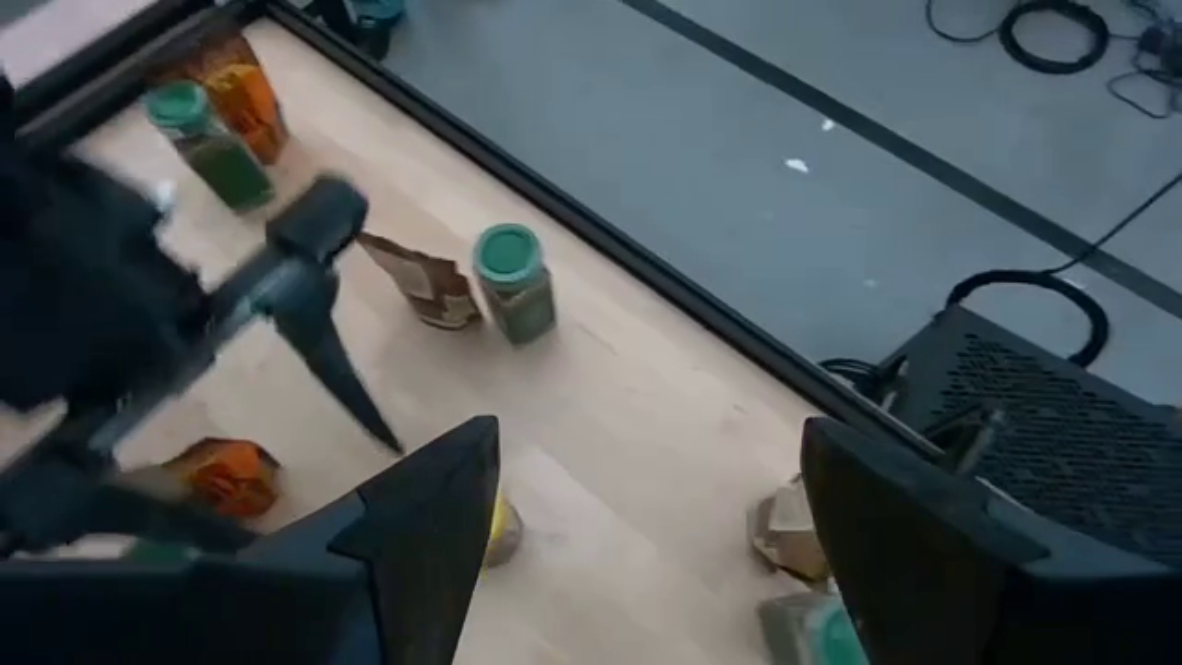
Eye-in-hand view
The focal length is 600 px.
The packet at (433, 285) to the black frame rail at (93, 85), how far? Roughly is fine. ~45 centimeters
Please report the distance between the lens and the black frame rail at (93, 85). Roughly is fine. ~57 centimeters
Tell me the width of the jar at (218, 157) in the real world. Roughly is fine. ~4 centimeters
